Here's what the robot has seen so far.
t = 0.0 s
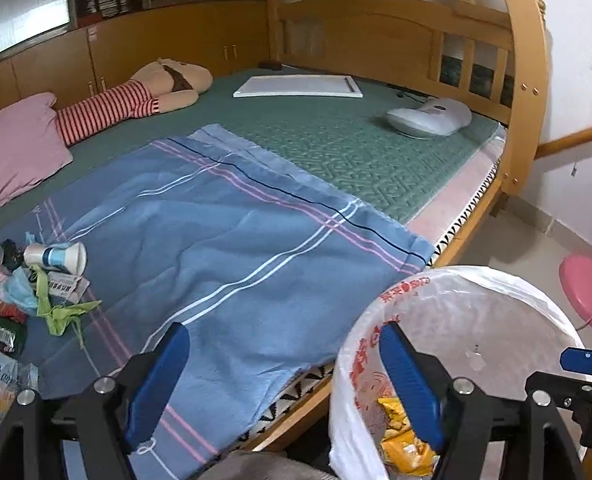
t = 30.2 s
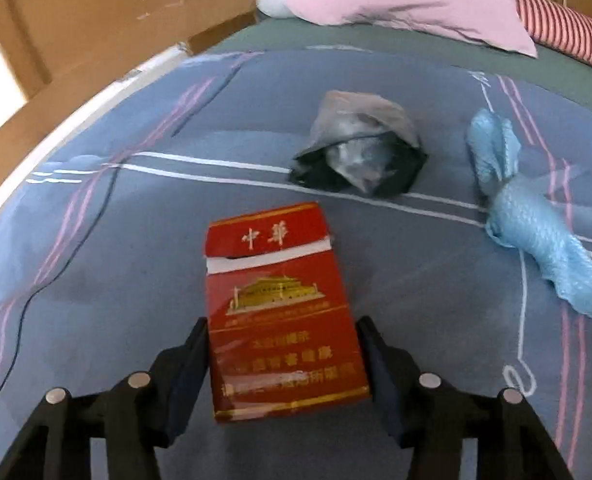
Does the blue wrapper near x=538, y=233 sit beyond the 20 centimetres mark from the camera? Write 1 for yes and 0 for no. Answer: 0
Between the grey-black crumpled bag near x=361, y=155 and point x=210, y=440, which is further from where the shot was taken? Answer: the grey-black crumpled bag near x=361, y=155
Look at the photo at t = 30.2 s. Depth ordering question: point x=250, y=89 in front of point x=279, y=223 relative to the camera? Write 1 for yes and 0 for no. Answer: 0
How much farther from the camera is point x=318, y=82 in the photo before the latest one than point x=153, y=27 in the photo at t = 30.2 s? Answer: 81.3 centimetres
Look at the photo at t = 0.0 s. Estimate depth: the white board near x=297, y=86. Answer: 114.8 centimetres
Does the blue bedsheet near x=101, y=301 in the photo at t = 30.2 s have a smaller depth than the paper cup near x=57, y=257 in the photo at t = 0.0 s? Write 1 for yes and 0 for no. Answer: 1
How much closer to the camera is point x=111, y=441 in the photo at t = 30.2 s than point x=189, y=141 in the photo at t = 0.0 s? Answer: 65.5 centimetres
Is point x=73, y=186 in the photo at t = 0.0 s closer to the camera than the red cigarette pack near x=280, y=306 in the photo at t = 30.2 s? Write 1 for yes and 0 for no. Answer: 0
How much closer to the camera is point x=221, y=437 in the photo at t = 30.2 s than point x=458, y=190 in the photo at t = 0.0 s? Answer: 45.4 centimetres
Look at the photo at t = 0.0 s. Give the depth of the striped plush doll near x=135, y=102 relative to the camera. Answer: 94.1 centimetres
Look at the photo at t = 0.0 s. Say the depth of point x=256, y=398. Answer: 24.3 centimetres
